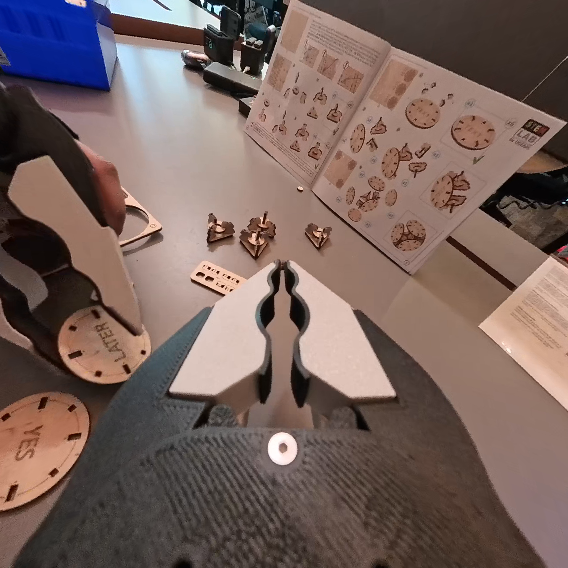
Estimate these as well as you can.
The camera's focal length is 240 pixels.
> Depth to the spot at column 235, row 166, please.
Depth: 34.2 cm.
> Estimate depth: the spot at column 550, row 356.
Approximately 26.3 cm.
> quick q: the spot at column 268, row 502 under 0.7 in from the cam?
No
